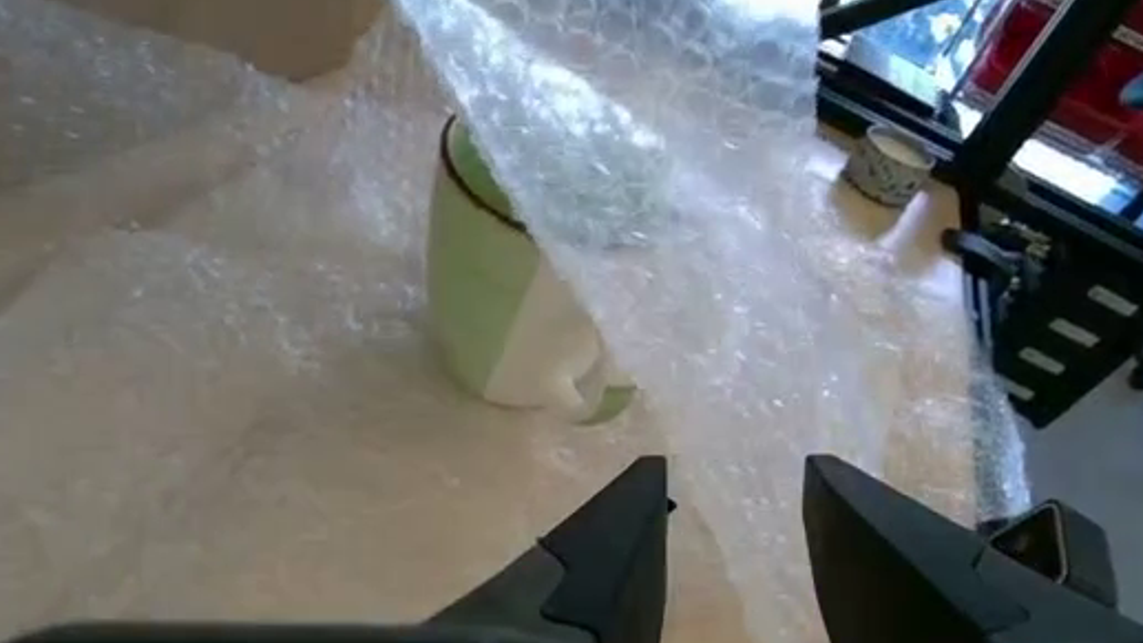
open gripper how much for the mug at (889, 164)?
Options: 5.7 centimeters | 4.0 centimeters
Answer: 5.7 centimeters
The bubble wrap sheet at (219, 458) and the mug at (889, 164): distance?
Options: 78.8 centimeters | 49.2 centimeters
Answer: 49.2 centimeters
